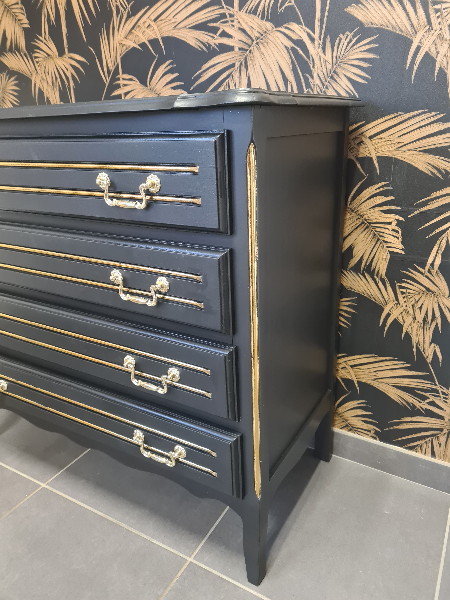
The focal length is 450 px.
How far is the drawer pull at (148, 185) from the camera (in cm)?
67.8
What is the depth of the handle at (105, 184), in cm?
67.8
